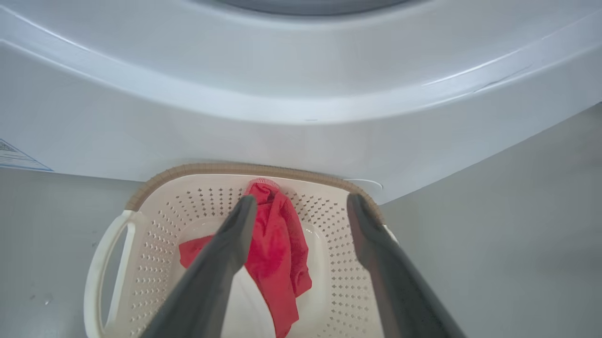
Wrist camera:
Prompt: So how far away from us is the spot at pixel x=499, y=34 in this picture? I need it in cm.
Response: The spot at pixel x=499, y=34 sits 14.6 centimeters from the camera.

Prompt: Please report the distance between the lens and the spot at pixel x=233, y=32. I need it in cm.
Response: The spot at pixel x=233, y=32 sits 15.4 centimeters from the camera.

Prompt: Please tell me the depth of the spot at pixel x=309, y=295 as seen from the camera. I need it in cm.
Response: The spot at pixel x=309, y=295 is at a depth of 33.2 centimeters.

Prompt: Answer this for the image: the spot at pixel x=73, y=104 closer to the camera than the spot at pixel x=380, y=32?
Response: No.

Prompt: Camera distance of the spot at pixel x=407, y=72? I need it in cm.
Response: The camera's distance to the spot at pixel x=407, y=72 comes out to 17.9 centimeters.

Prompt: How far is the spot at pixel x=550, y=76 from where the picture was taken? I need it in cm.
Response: Measured from the camera, the spot at pixel x=550, y=76 is 16.6 centimeters away.

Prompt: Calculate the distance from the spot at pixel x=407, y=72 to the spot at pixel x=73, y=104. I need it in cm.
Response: In the real scene, the spot at pixel x=407, y=72 and the spot at pixel x=73, y=104 are separated by 28.4 centimeters, point to point.

